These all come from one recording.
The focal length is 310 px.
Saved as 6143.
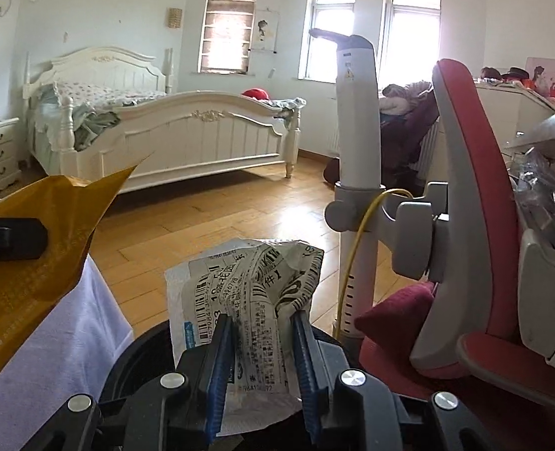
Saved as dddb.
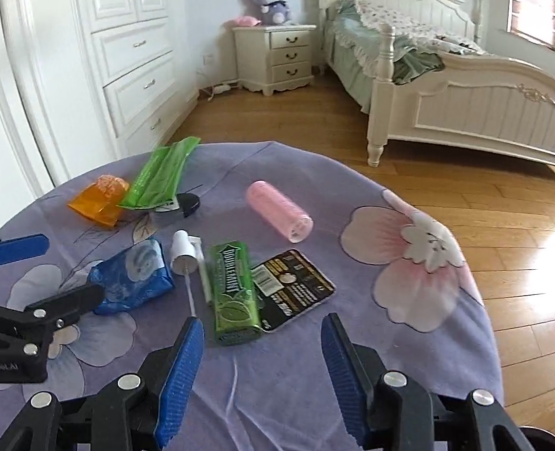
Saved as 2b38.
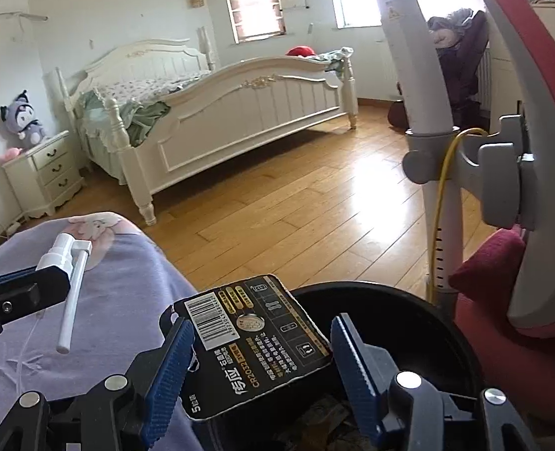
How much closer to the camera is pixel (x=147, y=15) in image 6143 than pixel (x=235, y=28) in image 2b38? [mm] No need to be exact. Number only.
474
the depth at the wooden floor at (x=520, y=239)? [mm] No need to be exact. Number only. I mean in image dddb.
1034
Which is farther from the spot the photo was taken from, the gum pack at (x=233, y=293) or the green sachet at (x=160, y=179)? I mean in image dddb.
green sachet
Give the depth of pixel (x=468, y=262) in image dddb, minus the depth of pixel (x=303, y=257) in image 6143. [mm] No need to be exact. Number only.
826
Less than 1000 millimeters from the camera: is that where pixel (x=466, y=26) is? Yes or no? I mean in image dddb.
No
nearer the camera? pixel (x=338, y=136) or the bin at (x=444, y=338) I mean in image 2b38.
bin at (x=444, y=338)
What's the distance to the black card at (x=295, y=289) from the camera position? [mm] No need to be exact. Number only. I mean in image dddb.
221
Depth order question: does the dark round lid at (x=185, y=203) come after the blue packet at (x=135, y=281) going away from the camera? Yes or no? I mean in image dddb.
Yes
